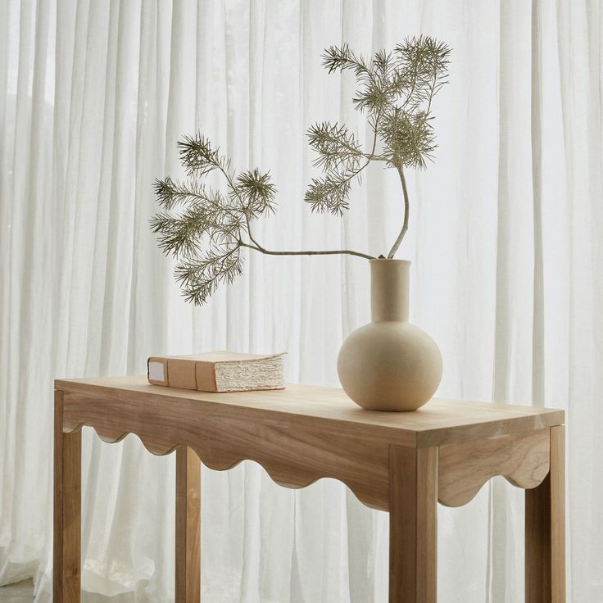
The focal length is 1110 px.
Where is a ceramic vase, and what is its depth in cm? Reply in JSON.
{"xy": [390, 347], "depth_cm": 213.5}
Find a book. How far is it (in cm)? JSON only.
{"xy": [217, 371], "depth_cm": 236.9}
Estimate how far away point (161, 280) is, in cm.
328.4
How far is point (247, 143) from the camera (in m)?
3.110
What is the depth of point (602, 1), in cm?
243.5
